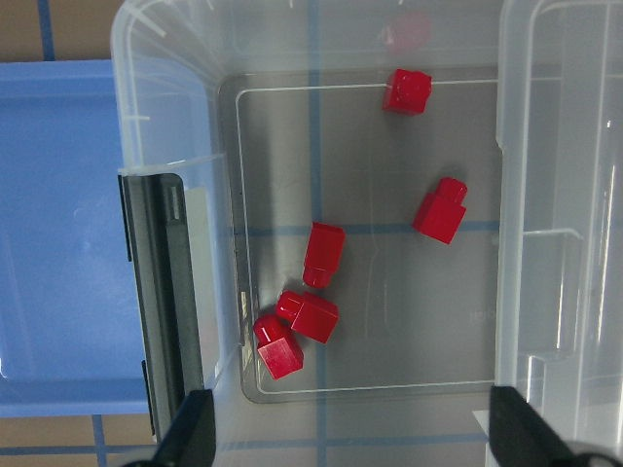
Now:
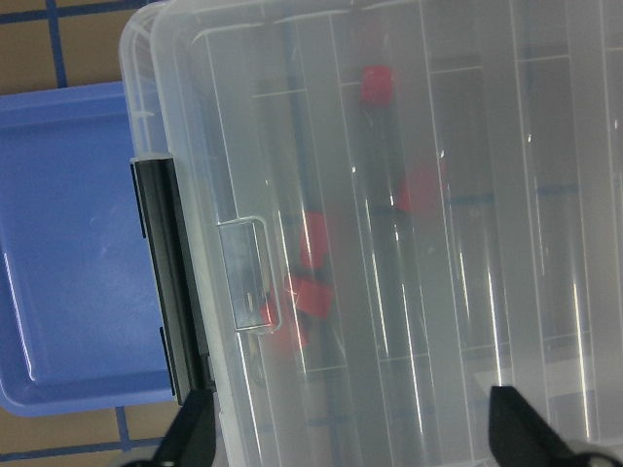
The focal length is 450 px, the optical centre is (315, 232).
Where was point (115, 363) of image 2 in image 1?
[94, 366]
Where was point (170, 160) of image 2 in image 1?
[165, 175]
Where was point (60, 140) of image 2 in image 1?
[44, 120]
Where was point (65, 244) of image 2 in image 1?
[45, 236]
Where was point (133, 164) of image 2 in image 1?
[121, 176]
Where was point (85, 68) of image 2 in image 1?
[75, 40]
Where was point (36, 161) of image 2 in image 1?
[16, 142]
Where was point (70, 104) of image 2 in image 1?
[56, 81]
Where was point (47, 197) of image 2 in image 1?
[26, 182]
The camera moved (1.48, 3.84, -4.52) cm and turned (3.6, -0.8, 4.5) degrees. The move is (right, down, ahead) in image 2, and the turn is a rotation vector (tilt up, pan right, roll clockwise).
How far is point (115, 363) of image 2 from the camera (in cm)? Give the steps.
Match in image 1: (94, 366)
Lens distortion: small
Without the rotation = (94, 366) rotated by (-3.6, 0.8, -4.5) degrees = (109, 413)
Disparity in y = 413 - 363 = 50 px
Pixels from centre = 413 - 232 = 181 px
Depth = (focal length · move down - pixels from centre · move ahead) / disparity = (450 · 3.84 - 181 · (-4.52)) / 50 = (1728 - (-818.12)) / 50 = 2546.12 / 50 = 50.9 cm
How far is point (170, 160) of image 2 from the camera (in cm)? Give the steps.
Match in image 1: (165, 175)
Lens distortion: small
Without the rotation = (165, 175) rotated by (-3.6, 0.8, -4.5) degrees = (170, 215)
Disparity in y = 215 - 160 = 55 px
Pixels from centre = 215 - 232 = -17 px
Depth = (focal length · move down - pixels from centre · move ahead) / disparity = (450 · 3.84 - (-17) · (-4.52)) / 55 = (1728 - 76.84) / 55 = 1651.16 / 55 = 30.0 cm
